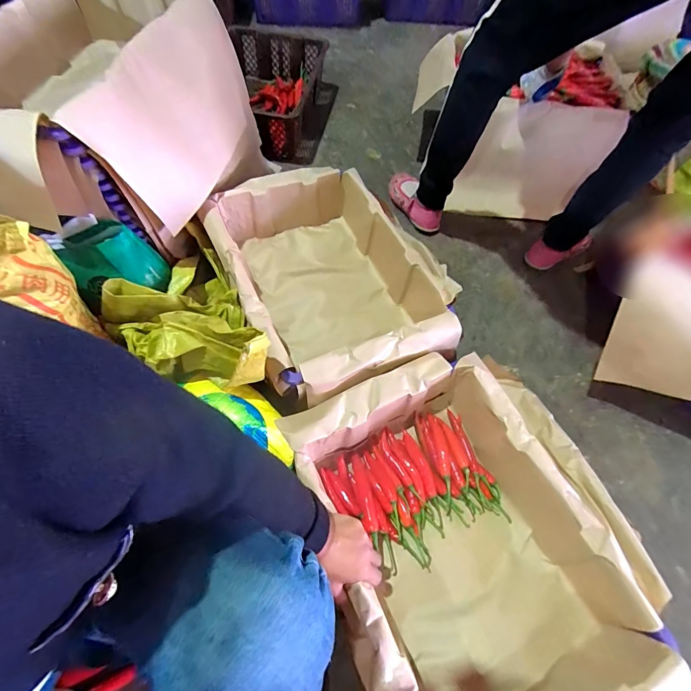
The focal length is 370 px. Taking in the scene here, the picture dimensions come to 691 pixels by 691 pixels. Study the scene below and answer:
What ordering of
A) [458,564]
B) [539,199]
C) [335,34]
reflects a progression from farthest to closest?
[335,34] > [539,199] > [458,564]

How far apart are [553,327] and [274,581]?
0.87m

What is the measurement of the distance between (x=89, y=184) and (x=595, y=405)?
3.475ft

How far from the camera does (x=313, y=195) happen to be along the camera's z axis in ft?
2.91

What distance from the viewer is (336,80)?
1424 millimetres

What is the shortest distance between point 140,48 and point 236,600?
2.987 ft

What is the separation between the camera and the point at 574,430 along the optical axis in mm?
756

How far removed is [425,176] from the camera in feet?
3.06

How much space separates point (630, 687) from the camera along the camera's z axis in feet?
1.47

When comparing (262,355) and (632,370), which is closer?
(262,355)

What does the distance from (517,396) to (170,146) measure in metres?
1.06

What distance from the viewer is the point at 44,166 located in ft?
1.98

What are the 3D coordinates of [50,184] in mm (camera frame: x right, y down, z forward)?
(-501, -273, 630)

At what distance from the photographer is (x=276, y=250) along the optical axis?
90.0 centimetres

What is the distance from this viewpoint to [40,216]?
2.047ft

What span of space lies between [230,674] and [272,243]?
2.748 feet

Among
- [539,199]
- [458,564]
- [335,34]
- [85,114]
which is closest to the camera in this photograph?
[458,564]

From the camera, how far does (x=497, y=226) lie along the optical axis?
1039 millimetres

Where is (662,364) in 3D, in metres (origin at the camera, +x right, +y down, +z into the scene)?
(0.566, 0.035, 0.663)

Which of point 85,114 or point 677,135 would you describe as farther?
point 85,114

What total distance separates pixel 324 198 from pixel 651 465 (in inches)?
35.26

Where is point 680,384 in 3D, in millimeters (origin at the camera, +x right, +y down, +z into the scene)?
(598, 70, 662)

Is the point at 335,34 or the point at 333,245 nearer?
the point at 333,245
